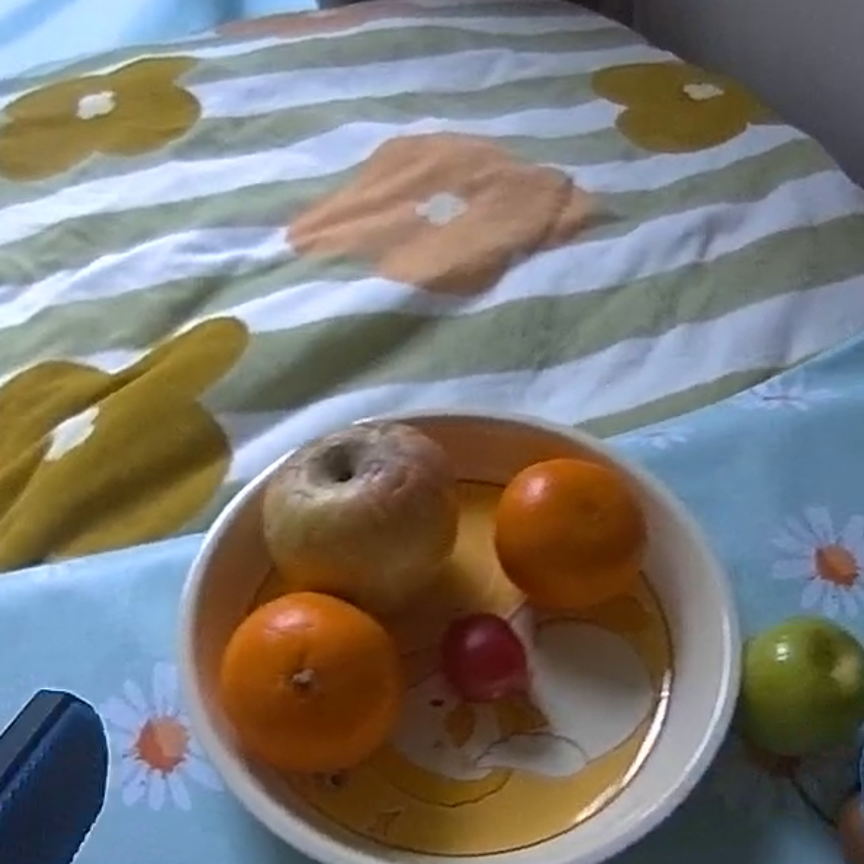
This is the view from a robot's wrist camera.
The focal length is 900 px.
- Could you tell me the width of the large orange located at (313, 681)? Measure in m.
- ~0.059 m
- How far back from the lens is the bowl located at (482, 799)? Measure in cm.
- ~29.0 cm
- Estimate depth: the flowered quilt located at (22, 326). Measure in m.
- ~0.724 m
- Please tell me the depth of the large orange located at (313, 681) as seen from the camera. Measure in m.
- ~0.264 m
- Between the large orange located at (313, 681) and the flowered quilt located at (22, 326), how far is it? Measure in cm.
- ~61.3 cm
